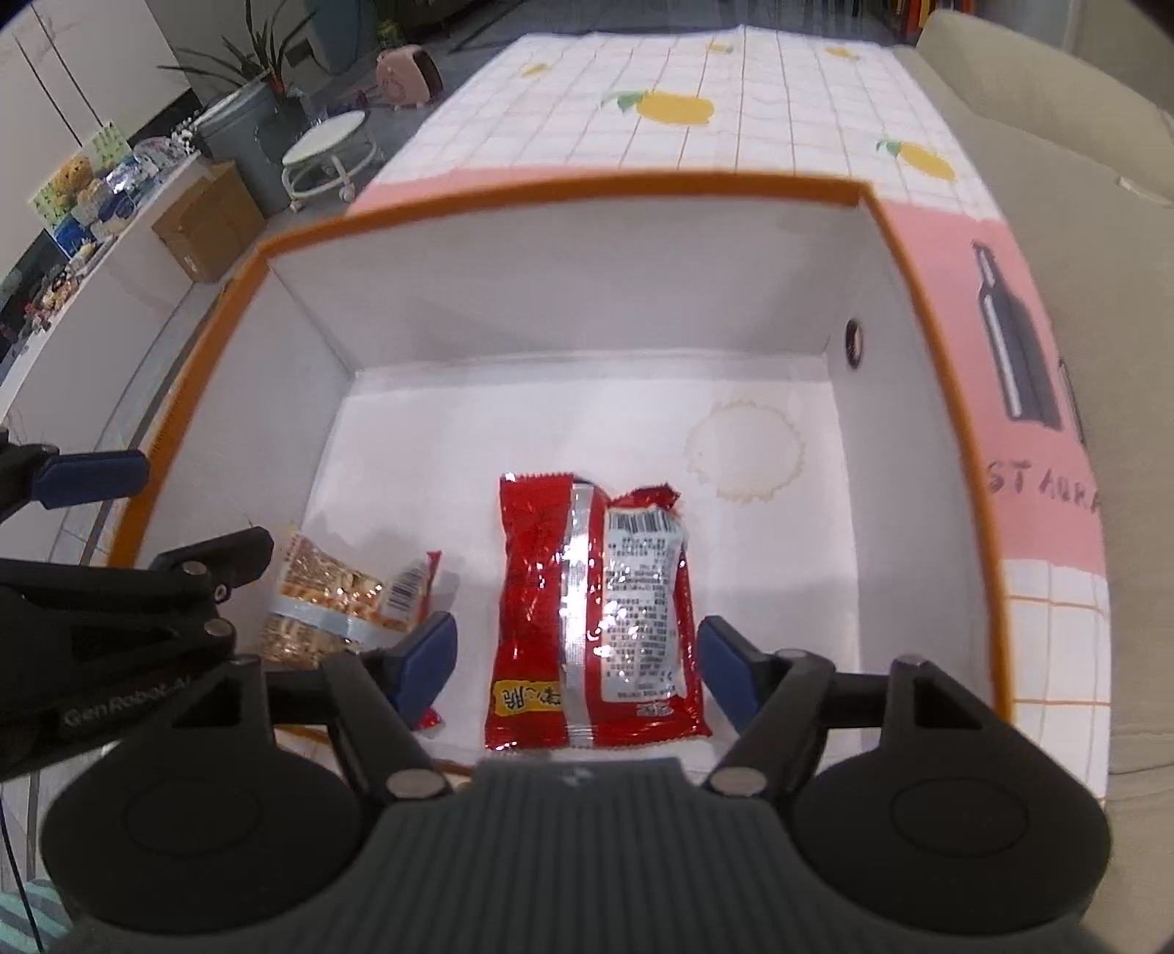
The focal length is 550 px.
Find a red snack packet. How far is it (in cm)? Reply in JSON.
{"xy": [596, 637], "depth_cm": 20.7}
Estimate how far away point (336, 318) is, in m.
0.284
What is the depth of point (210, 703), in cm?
6.8
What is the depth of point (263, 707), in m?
0.067
